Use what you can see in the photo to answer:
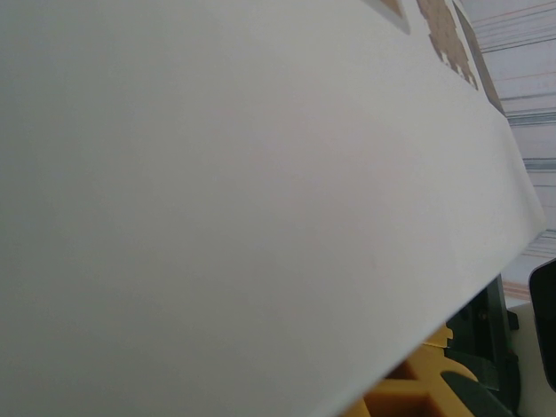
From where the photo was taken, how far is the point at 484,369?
122 mm

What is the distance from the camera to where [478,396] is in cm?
5.6

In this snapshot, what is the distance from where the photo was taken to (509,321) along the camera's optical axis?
0.143 metres

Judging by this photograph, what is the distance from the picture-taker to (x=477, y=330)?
0.134 metres

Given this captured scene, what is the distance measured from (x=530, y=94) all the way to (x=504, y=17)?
0.120 m

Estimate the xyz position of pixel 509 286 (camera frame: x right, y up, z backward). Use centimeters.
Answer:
(41.3, -13.9, -61.9)

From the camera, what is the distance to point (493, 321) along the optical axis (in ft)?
0.441

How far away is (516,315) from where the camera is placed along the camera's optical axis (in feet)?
0.476

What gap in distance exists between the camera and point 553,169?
0.525 meters

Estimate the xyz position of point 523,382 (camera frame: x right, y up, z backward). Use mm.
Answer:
(94, -67, -133)

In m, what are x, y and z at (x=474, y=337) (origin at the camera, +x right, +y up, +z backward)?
(0.076, -0.050, -0.133)

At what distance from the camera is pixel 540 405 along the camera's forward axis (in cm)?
13.3

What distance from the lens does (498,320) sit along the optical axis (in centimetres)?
13.6

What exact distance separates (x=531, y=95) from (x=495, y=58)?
0.255 feet

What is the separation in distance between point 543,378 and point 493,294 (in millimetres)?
35
